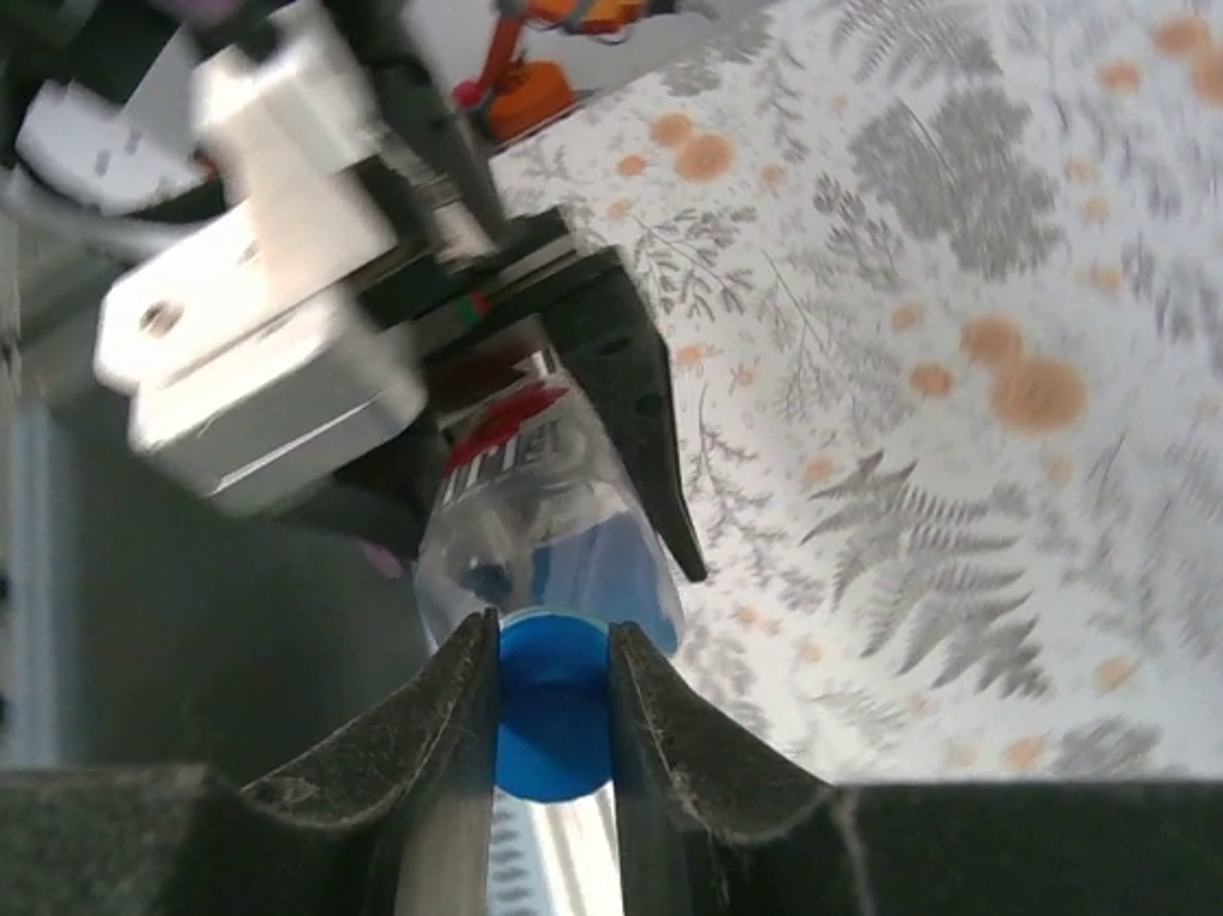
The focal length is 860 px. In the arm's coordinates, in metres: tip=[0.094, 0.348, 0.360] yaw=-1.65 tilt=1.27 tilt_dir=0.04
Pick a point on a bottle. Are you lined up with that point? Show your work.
Bottle: pixel (538, 535)
Where the gripper would land, going straight down: (797, 788)
Gap right in the image ≈ -0.015 m
Gap up in the image ≈ 0.030 m
Image right, in the arm's axes = (cos(yaw), sin(yaw)) = (cos(-1.65), sin(-1.65)) = (-0.079, -0.997)
Image up, in the arm's axes = (-sin(yaw), cos(yaw)) = (0.997, -0.079)
Move = gap right × image right + gap up × image up = -0.015 × (-0.079, -0.997) + 0.030 × (0.997, -0.079) = (0.031, 0.013) m
New position = tip + move = (0.094, 0.348) + (0.031, 0.013) = (0.125, 0.361) m
Length of the move = √(0.031² + 0.013²) = 0.034 m
Lined up (within 0.02 m)? 0.034 ≥ 0.02, so no
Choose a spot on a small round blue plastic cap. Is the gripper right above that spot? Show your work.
Small round blue plastic cap: pixel (546, 684)
Where the gripper would land, going straight down: (797, 788)
Gap right in the image ≈ 0.012 m (measured parallel to the ground, though from here the point appears left of the landing spot)
Gap up in the image ≈ -0.017 m (measured parallel to the ground, though from here the point appears above the landing spot)
Image right, in the arm's axes = (cos(yaw), sin(yaw)) = (cos(-1.65), sin(-1.65)) = (-0.079, -0.997)
Image up, in the arm's axes = (-sin(yaw), cos(yaw)) = (0.997, -0.079)
Move = gap right × image right + gap up × image up = 0.012 × (-0.079, -0.997) + (-0.017) × (0.997, -0.079) = (-0.018, -0.011) m
New position = tip + move = (0.094, 0.348) + (-0.018, -0.011) = (0.076, 0.337) m
Length of the move = √((-0.018)² + (-0.011)²) = 0.021 m
Lined up (within 0.02 m)? 0.021 ≥ 0.02, so no
